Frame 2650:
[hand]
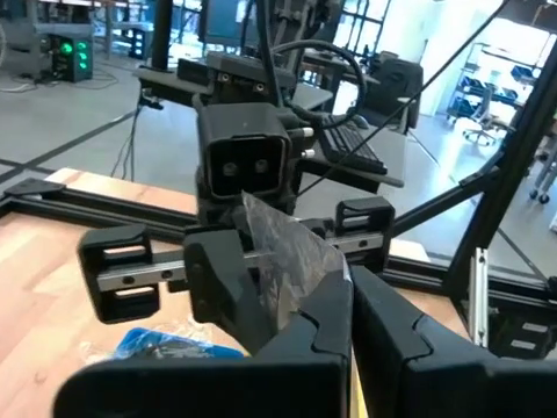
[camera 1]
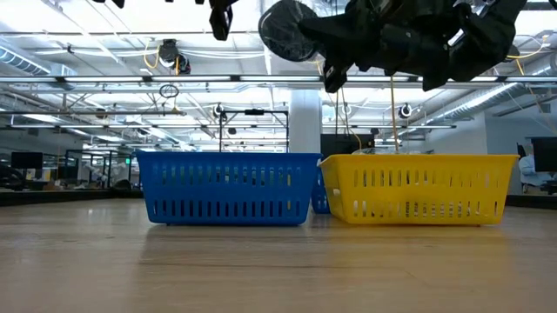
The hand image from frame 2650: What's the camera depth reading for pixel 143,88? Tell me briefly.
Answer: The camera is 1065 mm from pixel 143,88.
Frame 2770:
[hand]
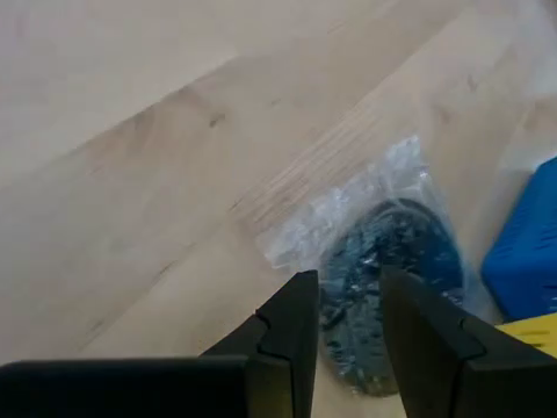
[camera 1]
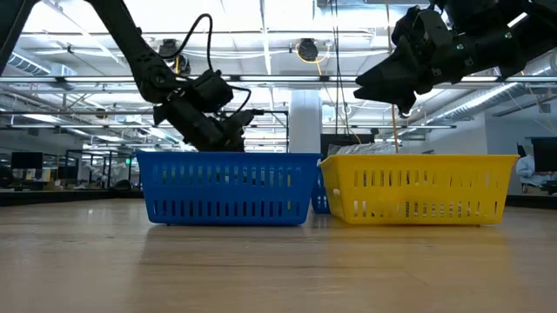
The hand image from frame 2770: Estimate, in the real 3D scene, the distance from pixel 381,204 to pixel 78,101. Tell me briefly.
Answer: Approximately 127 mm.
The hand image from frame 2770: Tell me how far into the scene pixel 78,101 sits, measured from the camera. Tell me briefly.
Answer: About 124 mm from the camera.
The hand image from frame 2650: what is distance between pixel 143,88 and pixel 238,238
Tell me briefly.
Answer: I get 994 mm.
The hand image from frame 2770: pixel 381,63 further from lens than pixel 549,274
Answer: yep
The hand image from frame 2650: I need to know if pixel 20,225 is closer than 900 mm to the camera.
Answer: yep
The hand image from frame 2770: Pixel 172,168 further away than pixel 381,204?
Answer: nope
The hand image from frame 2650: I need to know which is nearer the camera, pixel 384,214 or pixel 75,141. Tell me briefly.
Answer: Pretty sure it's pixel 384,214.
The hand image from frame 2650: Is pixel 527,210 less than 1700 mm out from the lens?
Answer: nope
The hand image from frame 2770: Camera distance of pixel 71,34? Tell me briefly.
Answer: I'd estimate 128 mm.
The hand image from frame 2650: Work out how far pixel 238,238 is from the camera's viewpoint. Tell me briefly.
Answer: Around 199 mm.
